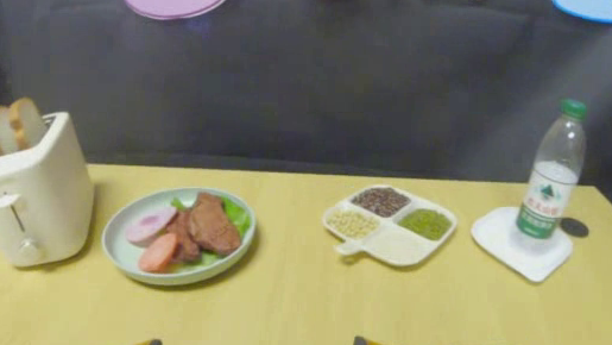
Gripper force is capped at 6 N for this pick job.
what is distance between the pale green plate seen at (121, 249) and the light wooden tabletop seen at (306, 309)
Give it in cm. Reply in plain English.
Around 26.1 centimeters, point to point.
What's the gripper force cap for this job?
6 N
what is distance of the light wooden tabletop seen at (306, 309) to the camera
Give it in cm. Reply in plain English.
39.2 centimeters.
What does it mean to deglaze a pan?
Adding liquid to loosen the browned bits
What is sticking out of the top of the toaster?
Slices of bread are sticking out of the toaster's slots.
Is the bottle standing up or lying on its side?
The bottle is standing upright.
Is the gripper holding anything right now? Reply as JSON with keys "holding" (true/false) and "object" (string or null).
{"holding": false, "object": null}
